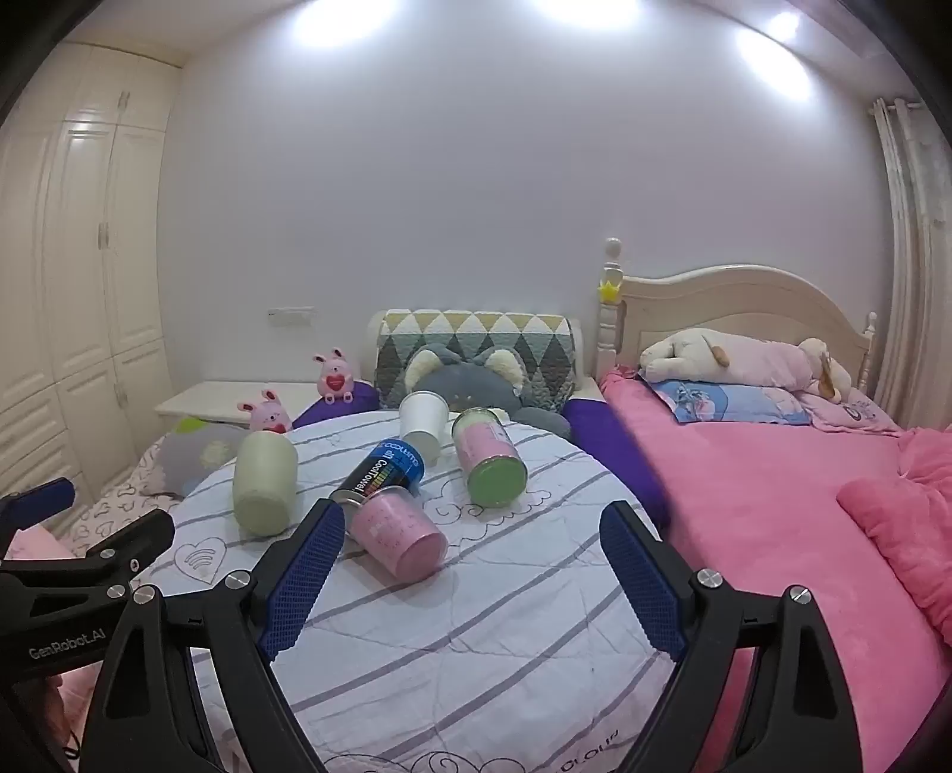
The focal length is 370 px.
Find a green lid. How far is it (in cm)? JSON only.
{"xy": [497, 478], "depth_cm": 37.3}
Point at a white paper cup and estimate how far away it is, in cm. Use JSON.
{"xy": [424, 411], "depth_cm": 49.0}
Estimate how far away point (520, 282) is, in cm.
125.3
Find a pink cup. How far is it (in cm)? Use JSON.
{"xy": [391, 527], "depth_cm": 28.2}
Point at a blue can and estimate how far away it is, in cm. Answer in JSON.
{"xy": [394, 462], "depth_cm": 36.5}
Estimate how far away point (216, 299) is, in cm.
138.5
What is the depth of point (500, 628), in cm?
23.8
